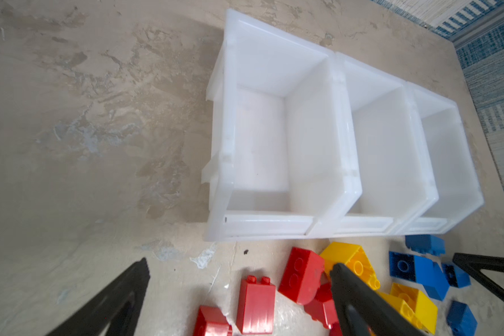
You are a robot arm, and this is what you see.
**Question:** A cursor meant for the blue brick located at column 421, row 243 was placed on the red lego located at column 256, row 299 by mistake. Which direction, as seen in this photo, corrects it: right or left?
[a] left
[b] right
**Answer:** [b]

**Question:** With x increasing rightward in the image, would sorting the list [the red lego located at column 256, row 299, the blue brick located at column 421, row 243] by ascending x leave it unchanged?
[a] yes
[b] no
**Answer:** [a]

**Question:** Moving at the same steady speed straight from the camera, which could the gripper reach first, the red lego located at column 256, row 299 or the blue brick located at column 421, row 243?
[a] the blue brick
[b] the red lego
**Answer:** [b]

